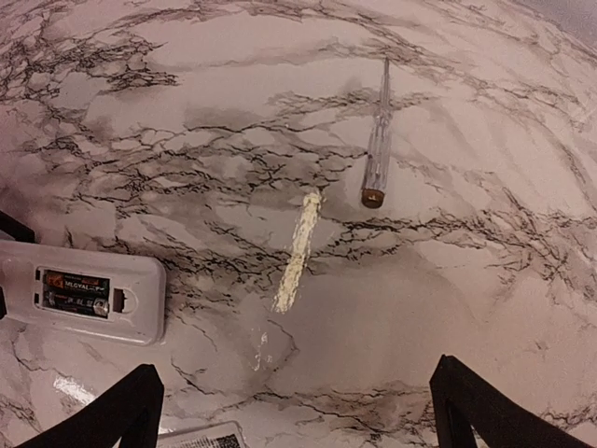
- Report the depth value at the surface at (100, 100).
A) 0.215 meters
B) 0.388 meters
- A) 0.215 meters
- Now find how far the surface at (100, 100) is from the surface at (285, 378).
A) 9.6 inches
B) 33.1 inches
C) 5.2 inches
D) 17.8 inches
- A) 9.6 inches
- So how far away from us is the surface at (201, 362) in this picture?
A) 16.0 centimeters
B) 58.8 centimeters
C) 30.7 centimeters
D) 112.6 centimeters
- A) 16.0 centimeters
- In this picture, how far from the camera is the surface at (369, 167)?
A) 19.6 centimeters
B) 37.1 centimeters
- A) 19.6 centimeters
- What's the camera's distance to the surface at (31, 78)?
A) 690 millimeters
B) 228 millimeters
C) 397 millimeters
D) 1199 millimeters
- B) 228 millimeters
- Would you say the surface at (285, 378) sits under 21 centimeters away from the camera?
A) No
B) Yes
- B) Yes
